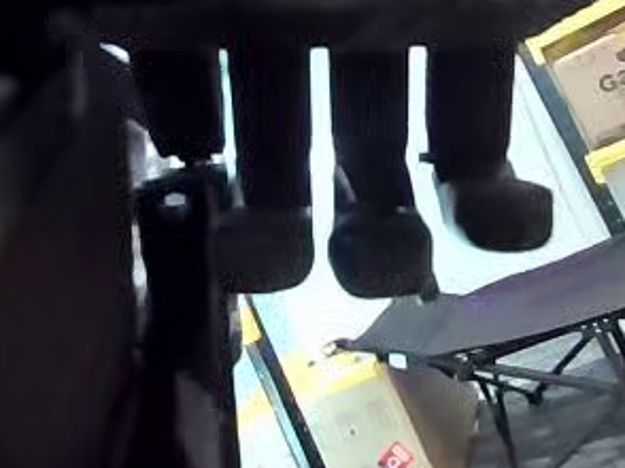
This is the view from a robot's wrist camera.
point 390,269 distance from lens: 5 inches
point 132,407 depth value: 4 inches
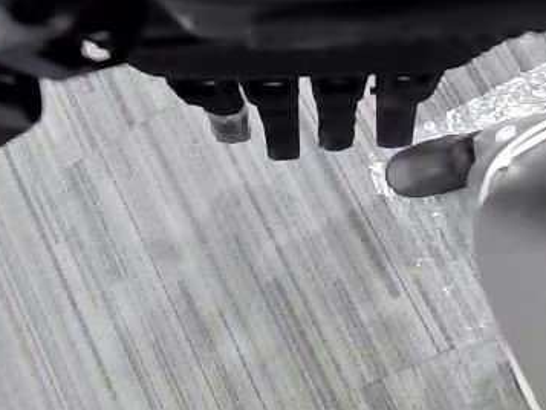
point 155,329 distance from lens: 28 inches
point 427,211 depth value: 24 inches
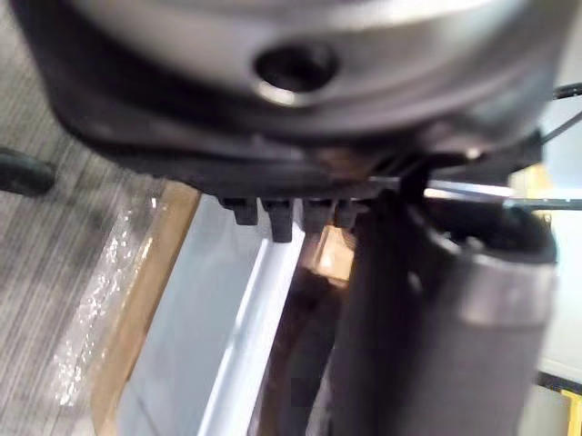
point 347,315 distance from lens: 3 inches
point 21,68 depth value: 18 inches
